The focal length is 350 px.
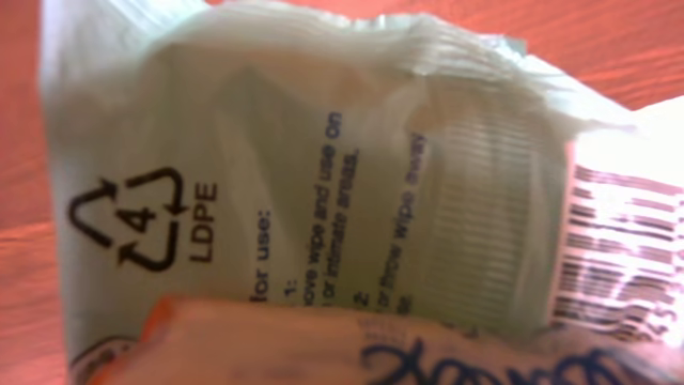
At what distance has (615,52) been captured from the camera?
34.6 centimetres

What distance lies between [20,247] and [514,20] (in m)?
0.53

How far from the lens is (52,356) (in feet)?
1.15

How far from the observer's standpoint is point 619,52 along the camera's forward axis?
34.6cm

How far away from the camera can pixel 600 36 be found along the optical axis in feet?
1.12

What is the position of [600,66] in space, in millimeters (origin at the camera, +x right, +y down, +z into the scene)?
(260, -128, 347)

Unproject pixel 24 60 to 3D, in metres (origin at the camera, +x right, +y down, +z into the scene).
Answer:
(-0.285, -0.119, 0.308)

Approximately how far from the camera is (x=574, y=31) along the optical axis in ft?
1.11

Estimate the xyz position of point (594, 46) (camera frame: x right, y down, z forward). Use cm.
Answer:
(25.2, -14.7, 34.3)

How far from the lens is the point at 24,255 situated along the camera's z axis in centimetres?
33.3

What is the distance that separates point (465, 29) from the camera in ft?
1.09

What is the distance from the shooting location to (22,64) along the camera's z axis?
0.31 metres

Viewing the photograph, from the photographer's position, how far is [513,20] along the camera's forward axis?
334mm

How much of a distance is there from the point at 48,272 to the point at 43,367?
0.10 meters
